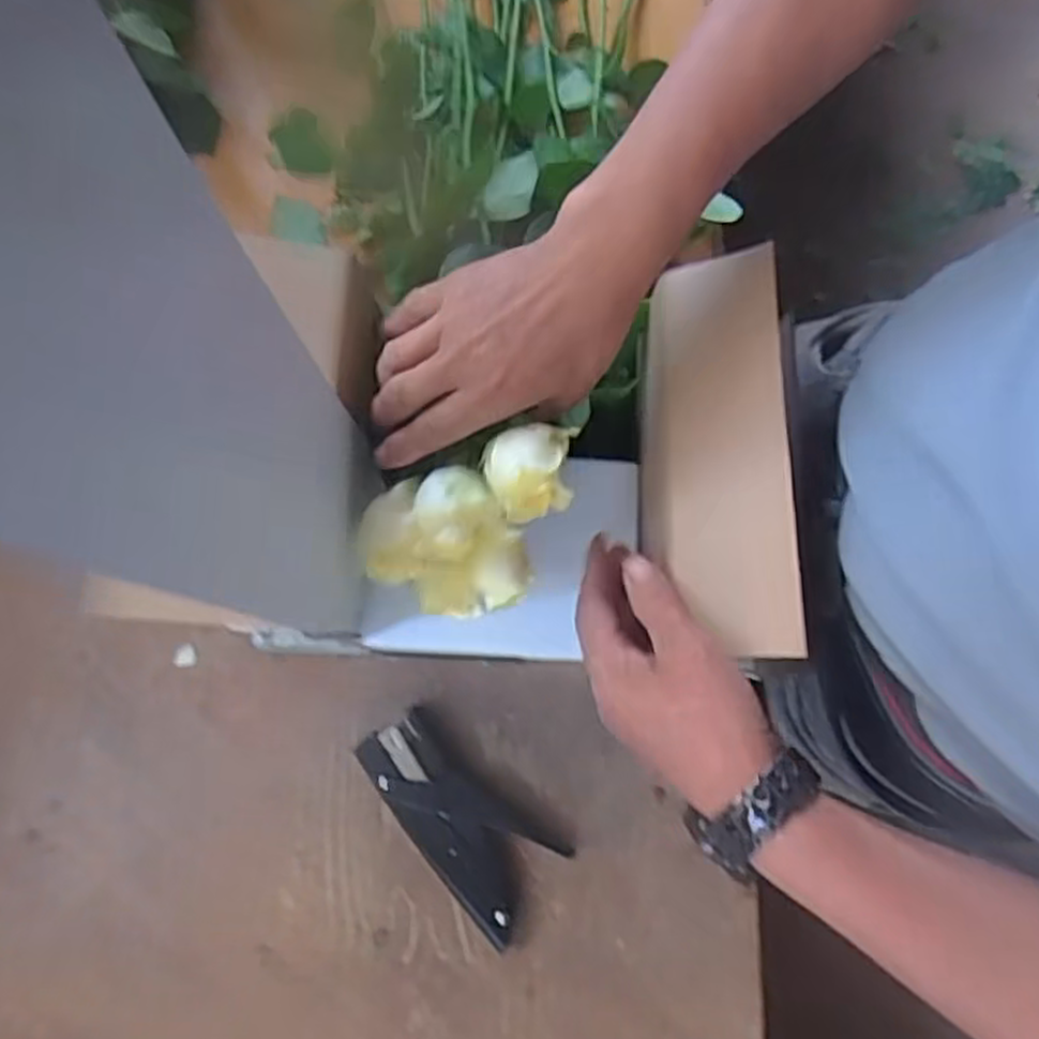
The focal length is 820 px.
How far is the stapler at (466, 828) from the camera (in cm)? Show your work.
Endpoints: (355, 748), (519, 914)
Actual size ~ 15.5 cm
Size in pixels = sqrt((519 - 355)**2 + (914 - 748)**2) = 233 px
Distance = focal length * actual size / size in pixels = 820 * 15.5 / 233 = 54.5 cm
